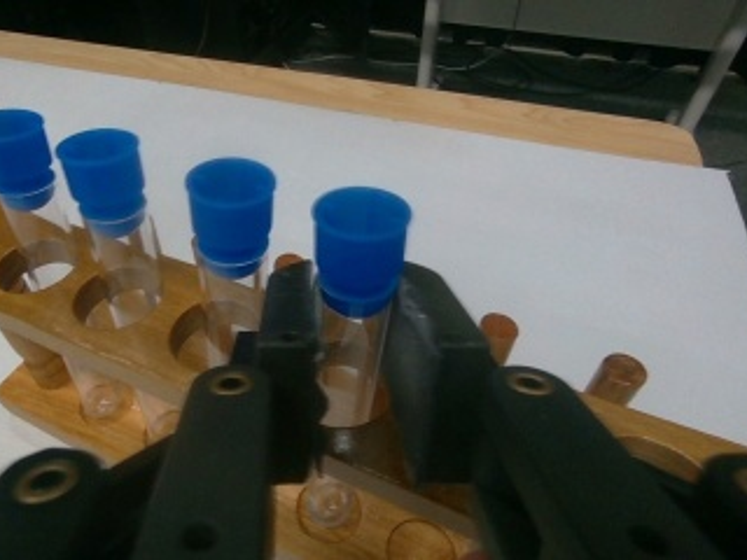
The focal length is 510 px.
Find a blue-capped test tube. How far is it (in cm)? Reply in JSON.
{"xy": [229, 183], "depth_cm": 9.3}
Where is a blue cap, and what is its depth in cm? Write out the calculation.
Position in the image: (360, 215)
Edges: (361, 187), (361, 316)
Size in pixels = 316 - 187 = 129 px
Real size ≈ 2.1 cm
Distance = focal length · real size / size in pixels = 510 · 2.1 / 129 = 8.3 cm
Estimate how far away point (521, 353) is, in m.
0.212
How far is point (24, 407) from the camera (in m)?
0.190
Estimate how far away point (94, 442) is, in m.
0.177
